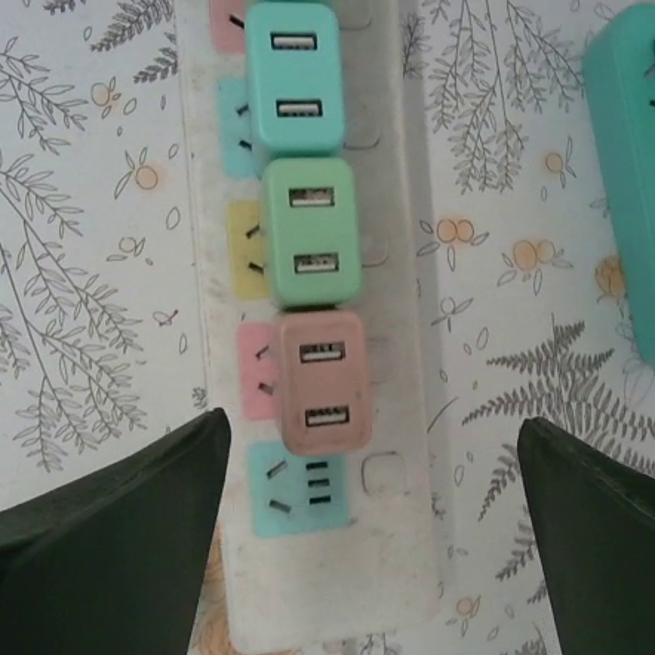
(1) How far is the large teal block @ (292,37) beyond where the jaws currently end, along the gripper axis? Report lengths in centimeters.
Solution: 8.6 cm
(2) If you want to line up with the large teal block @ (292,37), is it a left or a right move?
Solution: left
(3) Camera distance of the white socket strip? Report lengths in centimeters.
Solution: 21.4 cm
(4) What's the horizontal offset of the white socket strip from the tool tip in this view? Report lengths in centimeters.
Solution: 0.4 cm to the left
